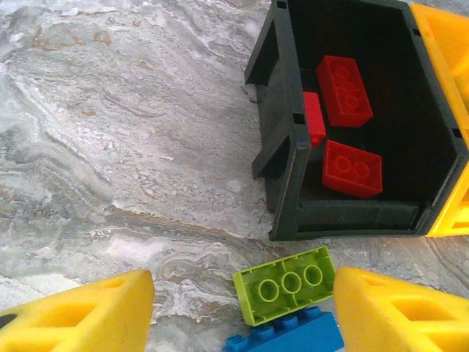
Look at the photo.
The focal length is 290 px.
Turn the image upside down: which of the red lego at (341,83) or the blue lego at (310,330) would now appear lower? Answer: the red lego
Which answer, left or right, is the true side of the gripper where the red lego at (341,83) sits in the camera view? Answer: right
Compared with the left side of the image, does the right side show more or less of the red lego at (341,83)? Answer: more
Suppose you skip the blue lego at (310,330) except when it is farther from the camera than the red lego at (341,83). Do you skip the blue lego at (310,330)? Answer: yes
